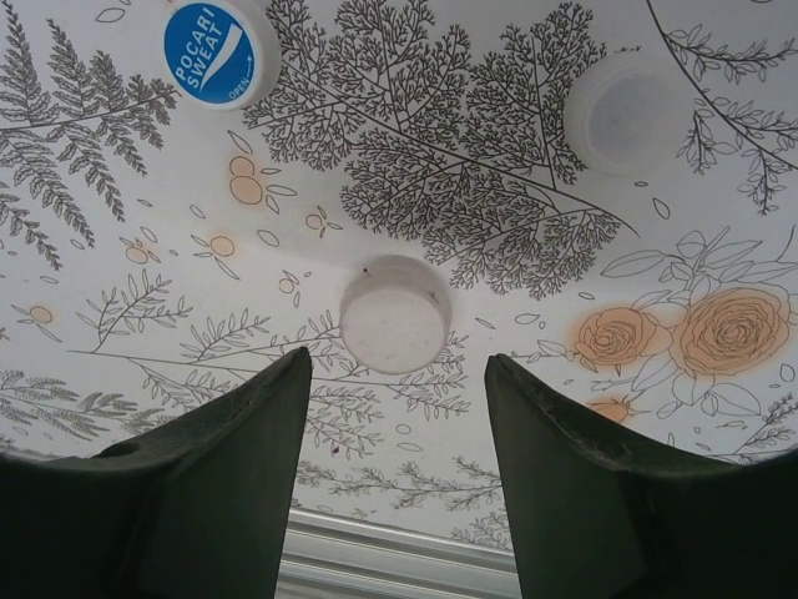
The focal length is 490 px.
**Question:** how wide would u say the pale cap @ 624,114 is
[centimetres]
**Answer:** approximately 3.6 centimetres

**Question:** Which has the larger distance to the camera, the whitish cap @ 395,313 or the pale cap @ 624,114?
**Answer:** the whitish cap

**Question:** How much is the distance from the whitish cap @ 395,313 to the blue cap @ 211,53 (centimetres)?
**Answer:** approximately 9.6 centimetres

